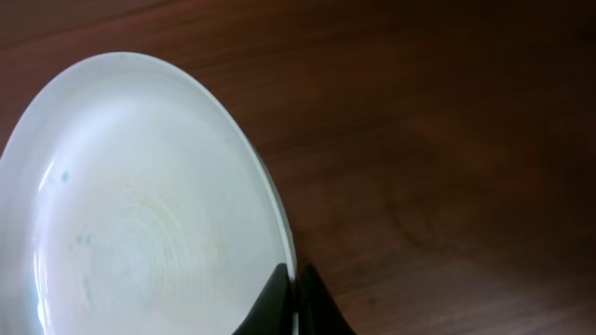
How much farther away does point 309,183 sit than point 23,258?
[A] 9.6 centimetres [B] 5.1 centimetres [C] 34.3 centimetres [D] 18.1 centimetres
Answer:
D
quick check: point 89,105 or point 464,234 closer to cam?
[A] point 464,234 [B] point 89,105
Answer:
B
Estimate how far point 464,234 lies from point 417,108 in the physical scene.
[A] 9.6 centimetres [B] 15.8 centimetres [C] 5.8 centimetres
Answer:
B
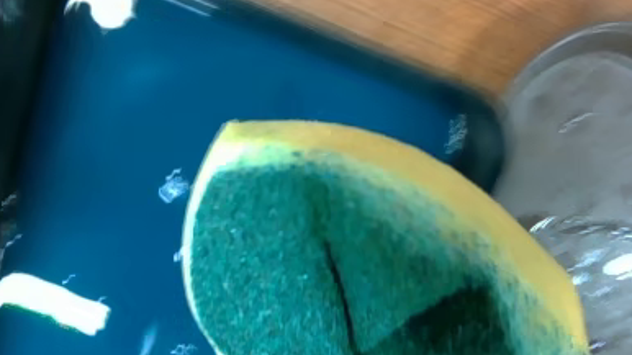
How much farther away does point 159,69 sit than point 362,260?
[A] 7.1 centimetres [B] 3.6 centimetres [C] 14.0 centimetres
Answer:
C
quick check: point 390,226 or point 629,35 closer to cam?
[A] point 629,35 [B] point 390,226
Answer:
B
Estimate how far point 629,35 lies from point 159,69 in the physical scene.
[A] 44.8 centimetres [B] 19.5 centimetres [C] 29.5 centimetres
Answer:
B
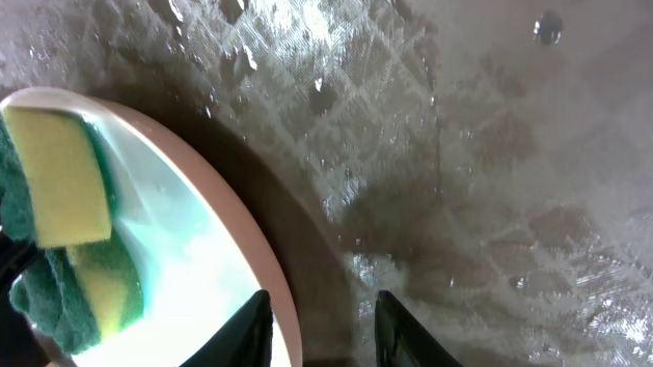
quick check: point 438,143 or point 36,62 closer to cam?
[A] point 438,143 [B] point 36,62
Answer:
A
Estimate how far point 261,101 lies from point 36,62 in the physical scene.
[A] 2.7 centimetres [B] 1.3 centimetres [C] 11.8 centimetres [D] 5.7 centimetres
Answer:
C
